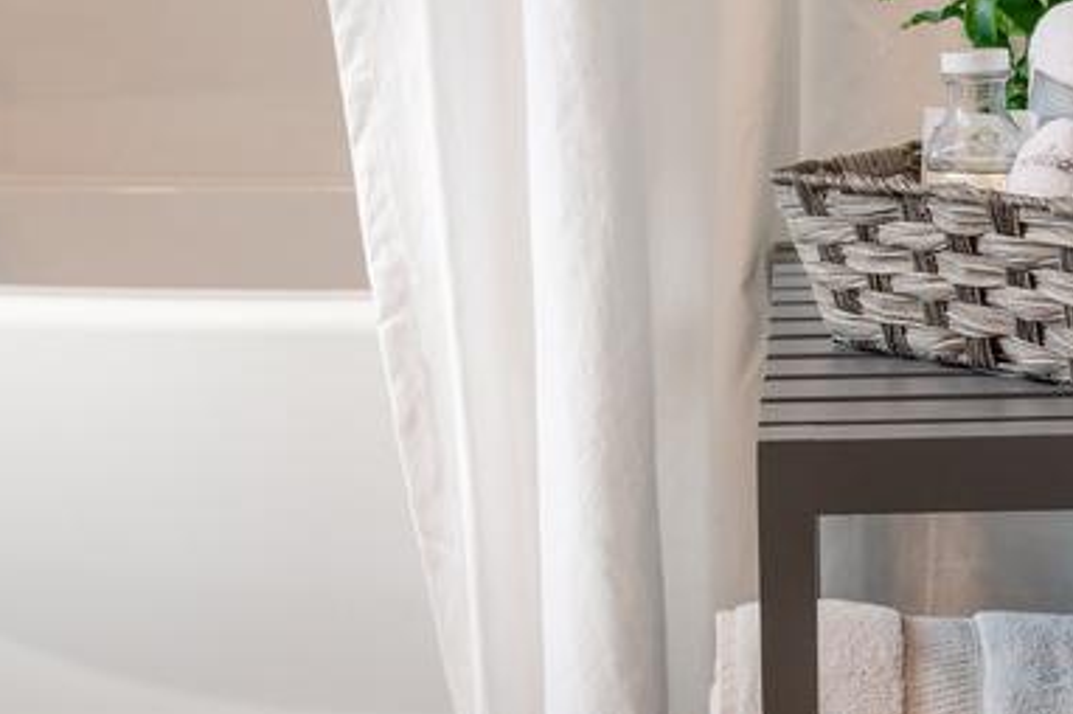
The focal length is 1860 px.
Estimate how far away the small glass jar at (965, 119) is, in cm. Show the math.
Edge pixels: (973, 48), (973, 189)
Actual size ~ 9.4 cm
Apparent size = 189 - 48 = 141 px
Depth = focal length * actual size / apparent size = 1860 * 9.4 / 141 = 124.0 cm
